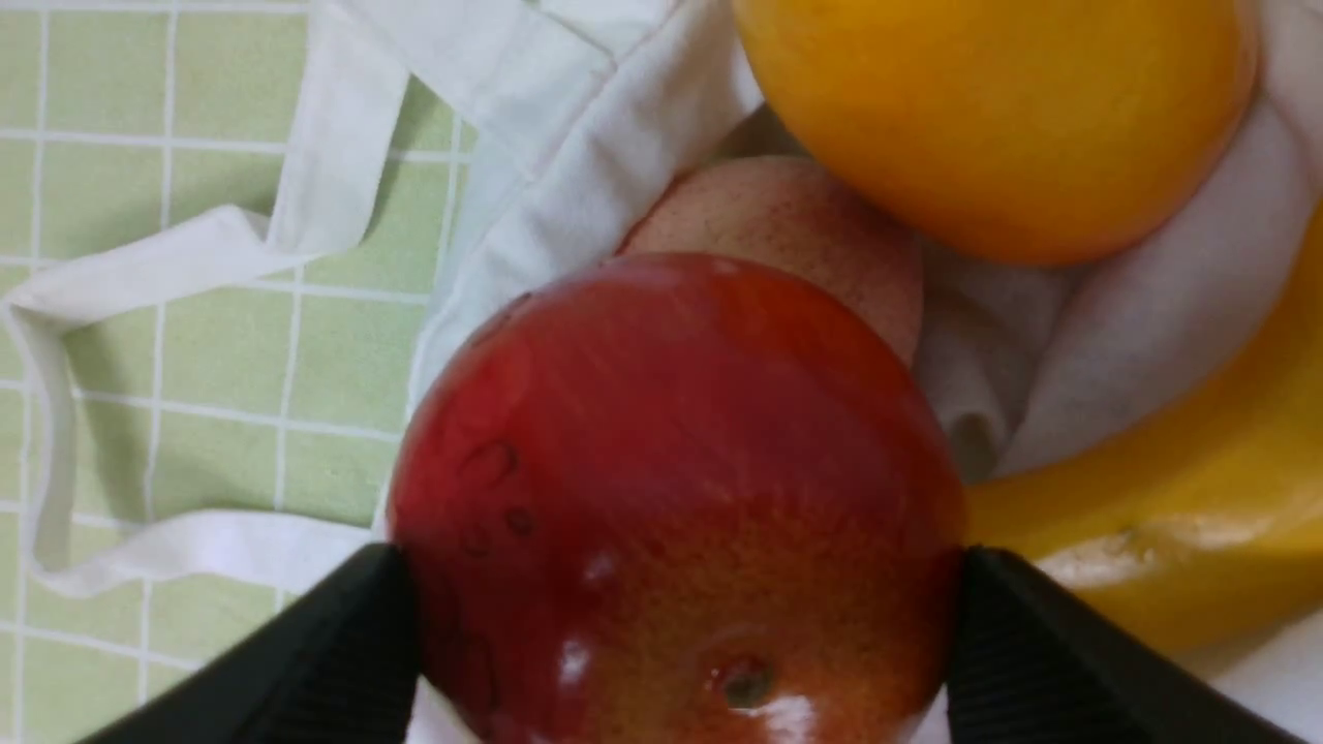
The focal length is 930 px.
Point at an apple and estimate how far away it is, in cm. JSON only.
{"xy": [671, 413], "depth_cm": 9.8}
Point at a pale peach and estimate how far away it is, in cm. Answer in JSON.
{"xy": [795, 222], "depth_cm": 16.7}
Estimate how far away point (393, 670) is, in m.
0.11
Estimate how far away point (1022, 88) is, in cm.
13.0
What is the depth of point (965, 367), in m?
0.21
